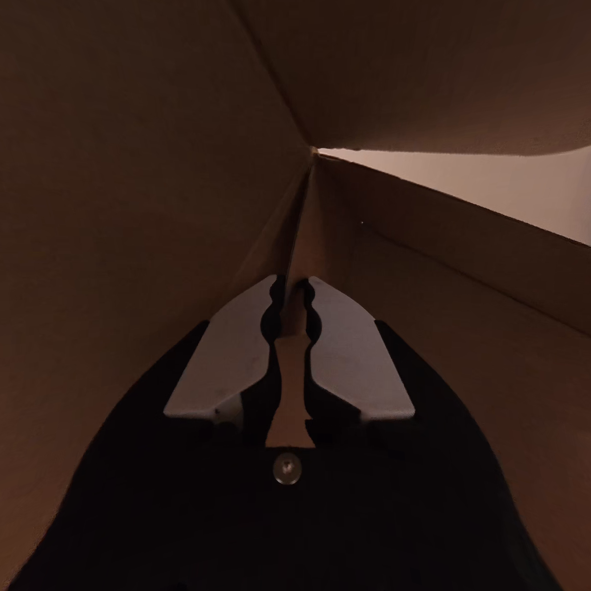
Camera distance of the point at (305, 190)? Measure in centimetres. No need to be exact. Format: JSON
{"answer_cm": 13}
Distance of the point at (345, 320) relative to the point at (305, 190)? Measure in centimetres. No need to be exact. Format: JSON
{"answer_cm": 7}
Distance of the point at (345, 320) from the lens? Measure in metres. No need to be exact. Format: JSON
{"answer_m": 0.09}
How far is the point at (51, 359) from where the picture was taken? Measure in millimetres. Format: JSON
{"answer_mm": 69}
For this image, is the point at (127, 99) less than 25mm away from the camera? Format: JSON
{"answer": false}
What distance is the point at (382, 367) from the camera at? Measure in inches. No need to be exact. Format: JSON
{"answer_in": 3}
